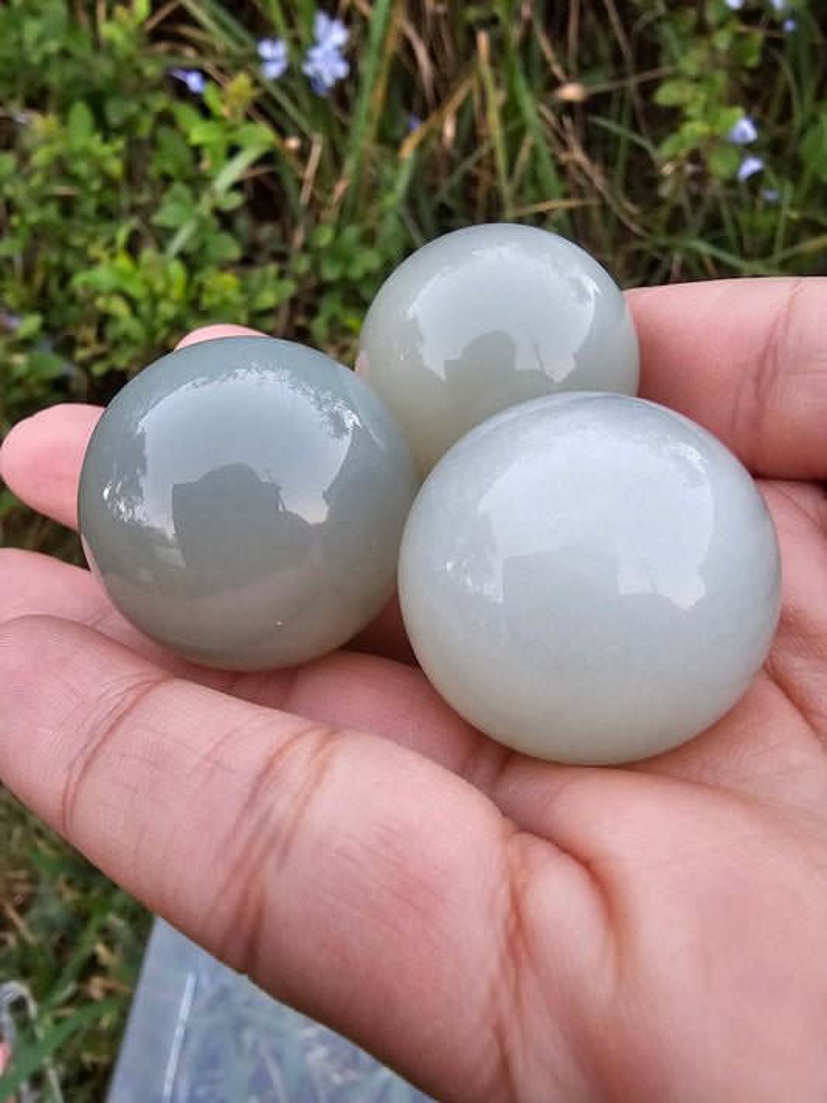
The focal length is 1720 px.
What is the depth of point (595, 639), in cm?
17.7
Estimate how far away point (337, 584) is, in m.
0.19
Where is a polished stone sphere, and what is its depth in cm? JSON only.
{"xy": [588, 577], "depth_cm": 17.7}
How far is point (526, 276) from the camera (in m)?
0.20
